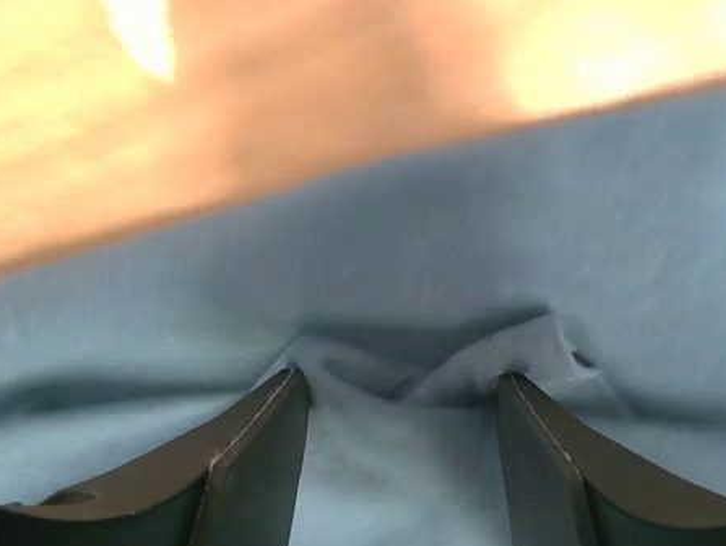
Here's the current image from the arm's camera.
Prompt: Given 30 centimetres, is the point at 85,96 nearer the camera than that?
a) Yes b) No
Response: a)

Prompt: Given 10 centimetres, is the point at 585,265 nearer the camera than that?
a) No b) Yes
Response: a)

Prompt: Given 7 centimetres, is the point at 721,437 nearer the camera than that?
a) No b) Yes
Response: a)

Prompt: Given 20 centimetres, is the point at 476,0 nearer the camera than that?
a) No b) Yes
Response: b)

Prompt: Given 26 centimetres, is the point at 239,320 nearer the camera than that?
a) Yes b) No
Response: a)

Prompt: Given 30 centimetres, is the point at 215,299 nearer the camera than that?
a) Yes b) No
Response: a)

